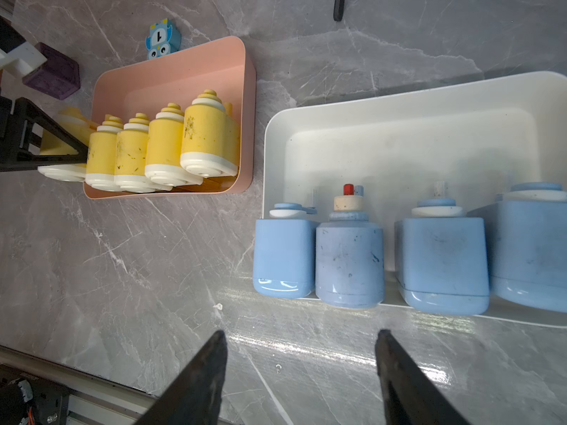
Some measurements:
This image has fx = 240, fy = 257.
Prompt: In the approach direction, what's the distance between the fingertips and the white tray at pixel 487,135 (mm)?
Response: 178 millimeters

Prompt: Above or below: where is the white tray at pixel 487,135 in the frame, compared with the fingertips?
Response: Above

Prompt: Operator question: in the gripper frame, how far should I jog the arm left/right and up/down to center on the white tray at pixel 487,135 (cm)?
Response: Right 18.0 centimeters, up 4.3 centimeters

